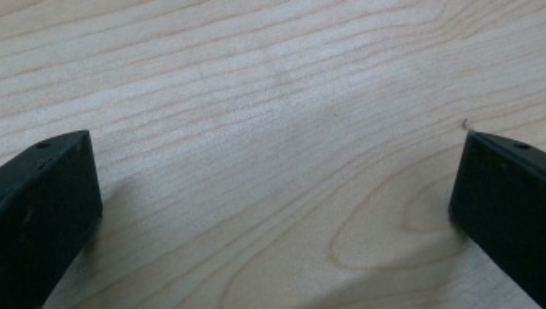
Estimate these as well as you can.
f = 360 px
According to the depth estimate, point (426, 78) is 115 millimeters from the camera.
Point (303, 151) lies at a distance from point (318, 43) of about 38 millimeters.
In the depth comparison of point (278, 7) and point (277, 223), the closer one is point (277, 223).
